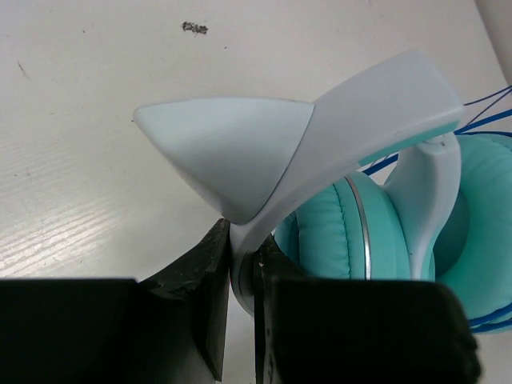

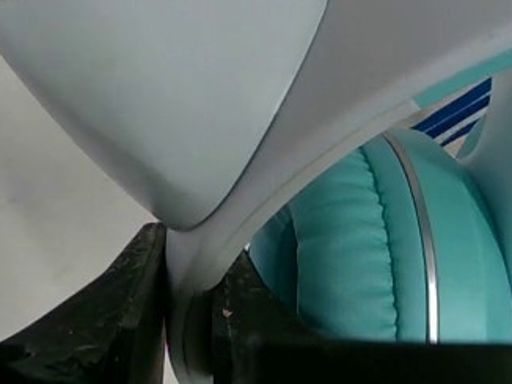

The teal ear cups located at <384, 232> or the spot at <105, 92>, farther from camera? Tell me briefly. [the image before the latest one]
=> My answer is the spot at <105, 92>.
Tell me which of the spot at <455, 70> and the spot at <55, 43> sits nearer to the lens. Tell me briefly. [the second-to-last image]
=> The closer one is the spot at <55, 43>.
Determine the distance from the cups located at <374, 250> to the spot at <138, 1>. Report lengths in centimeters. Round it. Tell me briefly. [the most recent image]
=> Around 5cm.
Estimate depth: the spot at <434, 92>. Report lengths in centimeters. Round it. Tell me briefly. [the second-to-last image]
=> Around 7cm.
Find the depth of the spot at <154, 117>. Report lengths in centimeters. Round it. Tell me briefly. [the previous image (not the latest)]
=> Roughly 9cm from the viewpoint.
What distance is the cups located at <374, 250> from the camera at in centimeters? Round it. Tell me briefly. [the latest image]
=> It's 10cm away.
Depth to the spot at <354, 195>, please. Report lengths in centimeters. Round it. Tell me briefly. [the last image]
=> It's about 11cm away.
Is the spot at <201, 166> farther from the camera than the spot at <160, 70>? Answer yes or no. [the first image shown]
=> No.
